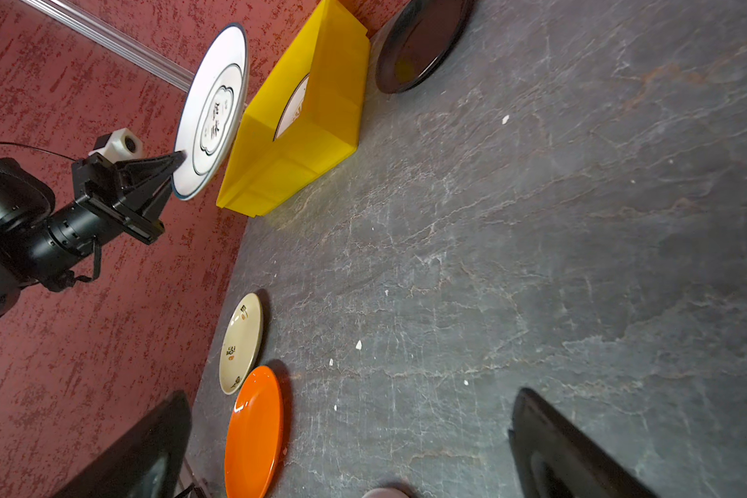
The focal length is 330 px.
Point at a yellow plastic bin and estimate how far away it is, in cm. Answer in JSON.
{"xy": [281, 158], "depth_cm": 50.3}
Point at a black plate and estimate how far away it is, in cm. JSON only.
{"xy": [434, 16], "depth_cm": 41.3}
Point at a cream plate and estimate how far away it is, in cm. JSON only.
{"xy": [245, 324], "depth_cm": 58.0}
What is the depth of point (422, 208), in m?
0.33
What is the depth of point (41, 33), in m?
0.67
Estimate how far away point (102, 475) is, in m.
0.07
